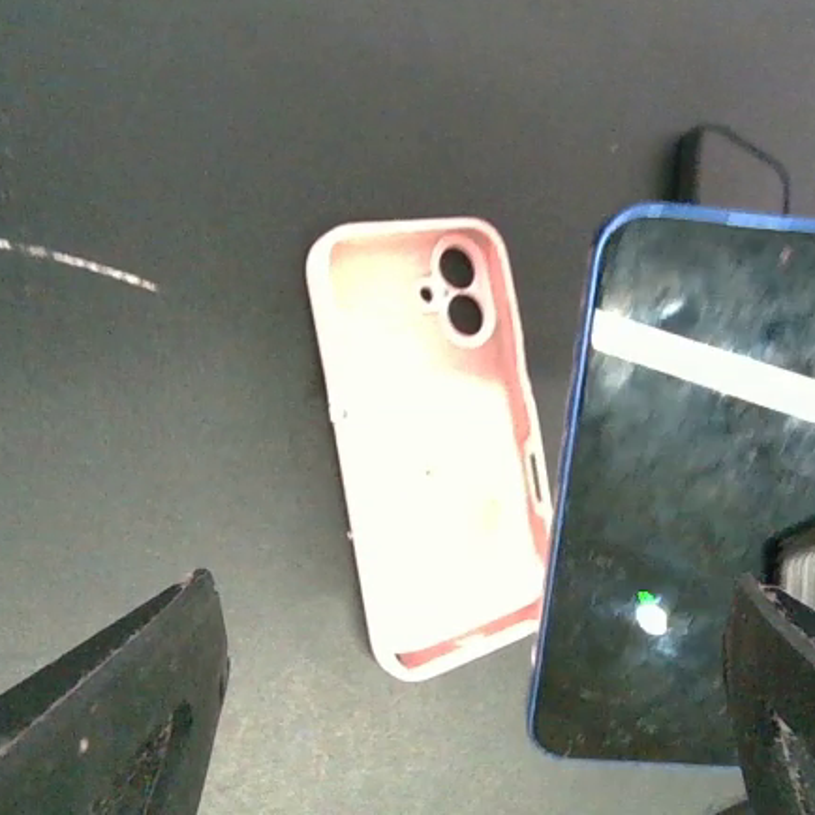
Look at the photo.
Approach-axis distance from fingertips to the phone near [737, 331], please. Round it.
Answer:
3 inches
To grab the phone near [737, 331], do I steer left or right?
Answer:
right
